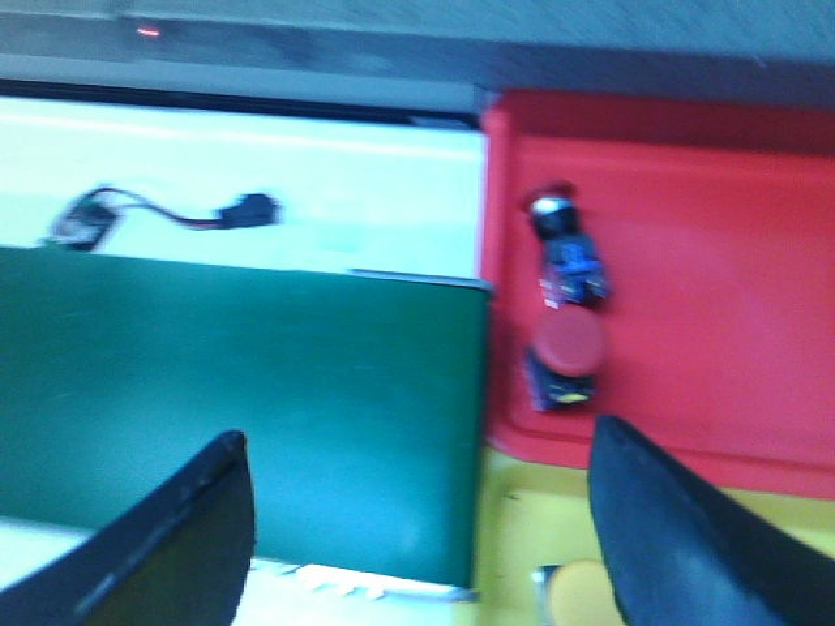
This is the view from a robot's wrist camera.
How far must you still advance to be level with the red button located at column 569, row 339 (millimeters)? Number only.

198

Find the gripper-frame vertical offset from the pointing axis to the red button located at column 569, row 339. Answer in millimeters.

down: 62

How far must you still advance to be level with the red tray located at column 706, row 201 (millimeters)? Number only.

333

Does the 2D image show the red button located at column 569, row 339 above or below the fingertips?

Above.

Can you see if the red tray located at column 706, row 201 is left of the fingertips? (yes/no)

No.

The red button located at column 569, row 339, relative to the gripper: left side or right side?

right

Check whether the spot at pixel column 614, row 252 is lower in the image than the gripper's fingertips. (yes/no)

No.

